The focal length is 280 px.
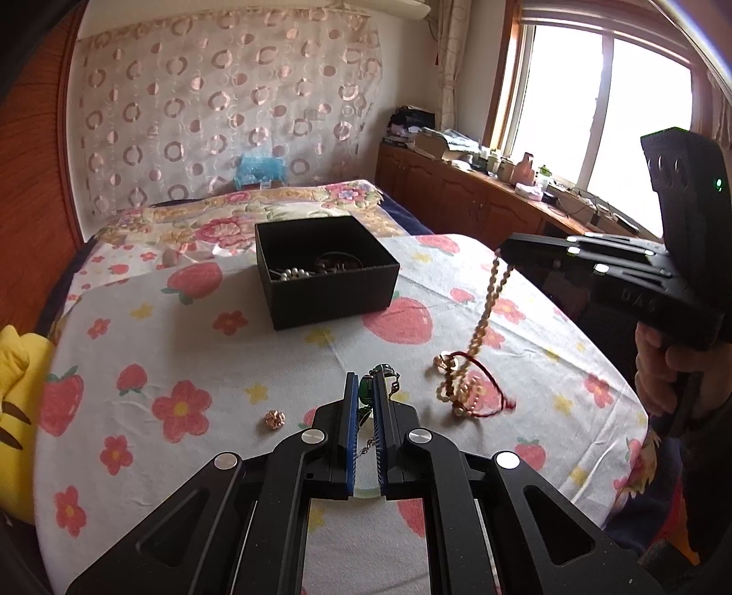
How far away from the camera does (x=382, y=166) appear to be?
2120mm

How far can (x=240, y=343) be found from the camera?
0.790 ft

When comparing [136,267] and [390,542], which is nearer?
[390,542]

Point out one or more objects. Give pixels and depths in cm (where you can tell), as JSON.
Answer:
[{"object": "gold bead necklace", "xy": [485, 316]}, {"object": "small rose-gold earring", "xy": [275, 419], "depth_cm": 18.7}, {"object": "red cord bracelet", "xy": [481, 389]}, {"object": "black open box", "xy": [320, 270]}, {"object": "green-stone pendant", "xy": [366, 389], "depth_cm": 12.2}]

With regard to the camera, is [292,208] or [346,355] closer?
[346,355]

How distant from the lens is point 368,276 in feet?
0.868

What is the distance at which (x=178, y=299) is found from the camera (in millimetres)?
271

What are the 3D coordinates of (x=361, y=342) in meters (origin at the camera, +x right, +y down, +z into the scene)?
(-0.004, 0.030, 0.267)

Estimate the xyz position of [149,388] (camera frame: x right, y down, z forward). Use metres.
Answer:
(-0.187, 0.066, 0.184)

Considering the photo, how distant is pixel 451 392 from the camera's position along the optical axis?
21.2 cm

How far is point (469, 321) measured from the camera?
0.313m

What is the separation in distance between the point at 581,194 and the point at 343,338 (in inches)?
70.51

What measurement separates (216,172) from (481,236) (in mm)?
1821

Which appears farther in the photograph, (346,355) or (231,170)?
(231,170)

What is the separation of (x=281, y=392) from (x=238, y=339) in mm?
73

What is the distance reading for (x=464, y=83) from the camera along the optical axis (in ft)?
5.062

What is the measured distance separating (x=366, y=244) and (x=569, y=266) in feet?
0.785

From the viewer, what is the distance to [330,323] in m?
0.279
